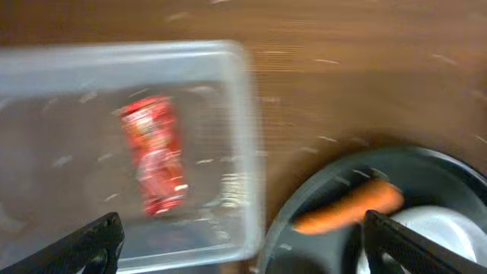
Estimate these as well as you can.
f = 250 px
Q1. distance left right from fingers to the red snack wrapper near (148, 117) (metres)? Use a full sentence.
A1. Seen from the wrist camera, the red snack wrapper near (148, 117) is offset from the fingertips by 0.111m left.

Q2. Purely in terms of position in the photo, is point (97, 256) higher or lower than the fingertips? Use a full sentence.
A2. In the photo, point (97, 256) appears lower than the fingertips.

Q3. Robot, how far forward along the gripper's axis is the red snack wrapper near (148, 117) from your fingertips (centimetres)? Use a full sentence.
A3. The remaining forward travel before the fingers are even with the red snack wrapper near (148, 117) is 19.5cm.

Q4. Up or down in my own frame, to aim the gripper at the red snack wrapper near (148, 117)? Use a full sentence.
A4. To aim directly at the red snack wrapper near (148, 117), the end effector must shift, in its own frame, down.

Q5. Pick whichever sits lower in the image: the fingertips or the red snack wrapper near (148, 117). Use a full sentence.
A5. The fingertips are lower in the image.

